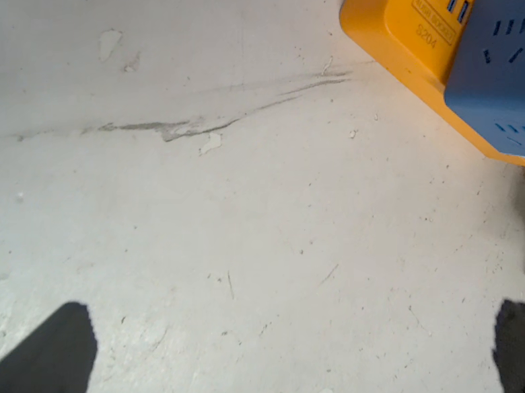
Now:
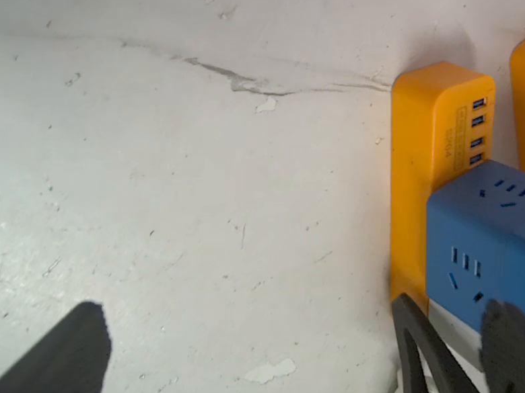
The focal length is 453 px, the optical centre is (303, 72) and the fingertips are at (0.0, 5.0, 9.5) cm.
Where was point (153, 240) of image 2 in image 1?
[128, 326]
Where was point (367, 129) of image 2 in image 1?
[335, 126]
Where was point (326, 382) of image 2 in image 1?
out of view
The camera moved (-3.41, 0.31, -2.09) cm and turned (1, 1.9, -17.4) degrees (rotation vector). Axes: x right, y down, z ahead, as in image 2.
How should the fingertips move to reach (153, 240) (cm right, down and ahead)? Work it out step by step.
Same point in image 1: (128, 326)
Lens distortion: small
With the camera's turn undone = (128, 326) rotated by (-1, -1.9, 17.4) degrees = (38, 272)
Disparity in x = 38 − 153 = -115 px
Pixels from centre = 38 − 303 = -265 px
Depth = (focal length × move right − pixels from centre × move ahead) / disparity = (453 × (-3.41) − (-265) × (-2.09)) / (-115) = (-1544.73 − 553.85) / (-115) = -2098.58 / (-115) = 18.2 cm
Right of the camera ≈ -6.0 cm
Down from the camera ≈ 6.3 cm
From the fingertips = (right, down, depth) − fingertips = (-6.0, 6.3, 18.2) − (0.0, 5.0, 9.5) = (-6.0, 1.3, 8.7) cm
Between the fingers? no
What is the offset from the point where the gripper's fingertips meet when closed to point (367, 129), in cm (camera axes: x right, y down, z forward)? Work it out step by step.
Same point in image 1: (335, 126)
Lens distortion: small
With the camera's turn undone = (335, 126) rotated by (-1, -1.9, 17.4) degrees = (301, 139)
Disparity in x = 301 − 367 = -66 px
Pixels from centre = 301 − 303 = -2 px
Depth = (focal length × move right − pixels from centre × move ahead) / disparity = (453 × (-3.41) − (-2) × (-2.09)) / (-66) = (-1544.73 − 4.18) / (-66) = -1548.91 / (-66) = 23.5 cm
Right of the camera ≈ 3.3 cm
Down from the camera ≈ 2.7 cm
From the fingertips = (right, down, depth) − fingertips = (3.3, 2.7, 23.5) − (0.0, 5.0, 9.5) = (3.3, -2.3, 14.0) cm
Between the fingers? no
